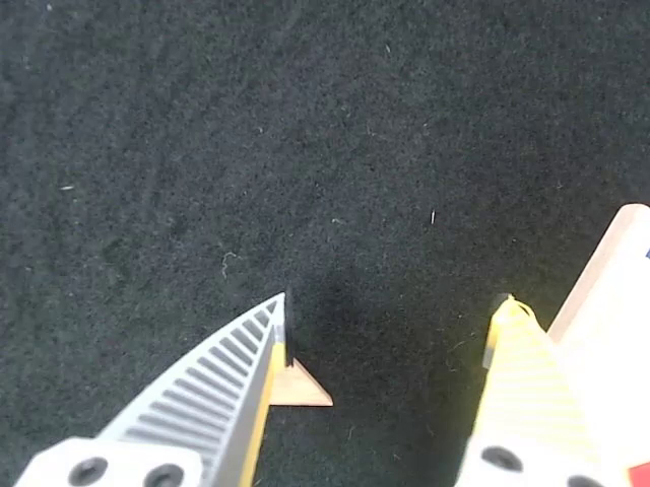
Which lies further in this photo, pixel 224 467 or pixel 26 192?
pixel 26 192

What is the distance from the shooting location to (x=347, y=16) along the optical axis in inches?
5.70

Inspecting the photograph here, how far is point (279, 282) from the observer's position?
0.15 metres

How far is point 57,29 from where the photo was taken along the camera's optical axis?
13.6cm

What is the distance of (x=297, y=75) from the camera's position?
5.66 inches

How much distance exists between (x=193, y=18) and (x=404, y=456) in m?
0.15

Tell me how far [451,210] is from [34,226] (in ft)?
0.42

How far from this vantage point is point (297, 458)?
149 mm

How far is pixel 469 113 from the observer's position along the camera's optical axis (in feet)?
0.49

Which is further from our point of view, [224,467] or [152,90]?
[152,90]

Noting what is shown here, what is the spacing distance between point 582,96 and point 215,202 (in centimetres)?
12.5

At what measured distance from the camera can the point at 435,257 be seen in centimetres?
15.1

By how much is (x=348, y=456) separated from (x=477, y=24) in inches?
5.73

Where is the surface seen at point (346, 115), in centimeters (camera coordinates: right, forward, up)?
(1.0, 14.6, 3.9)

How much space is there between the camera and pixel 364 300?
0.15 meters

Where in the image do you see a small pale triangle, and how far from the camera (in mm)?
(302, 390), 147 mm

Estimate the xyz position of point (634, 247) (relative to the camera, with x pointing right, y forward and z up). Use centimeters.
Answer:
(10.7, 15.4, -0.3)
